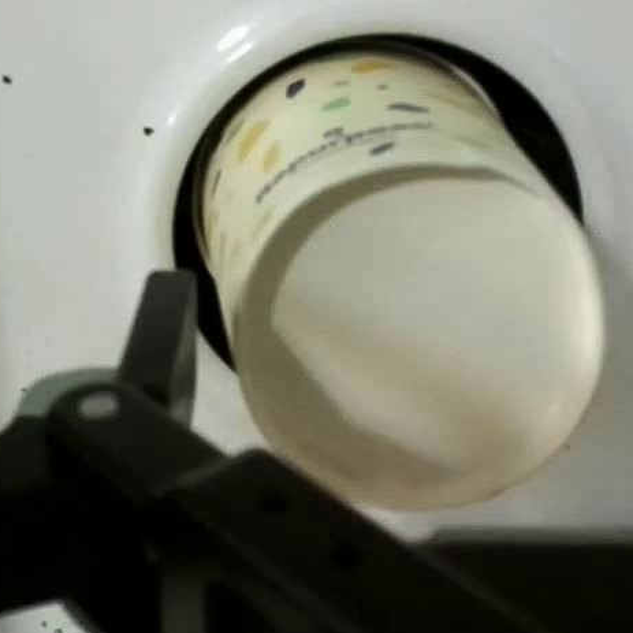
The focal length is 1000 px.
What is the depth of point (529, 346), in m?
0.16
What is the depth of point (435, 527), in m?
0.27
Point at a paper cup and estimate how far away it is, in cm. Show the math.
Pixel: (409, 287)
Edge pixels: (224, 330), (583, 227)
Apparent size = √((583 − 224)² + (330 − 227)²) = 373 px
True size ≈ 5.9 cm
Distance = focal length × true size ÷ apparent size = 1000 × 5.9 ÷ 373 = 15.8 cm
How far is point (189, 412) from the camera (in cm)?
14.1
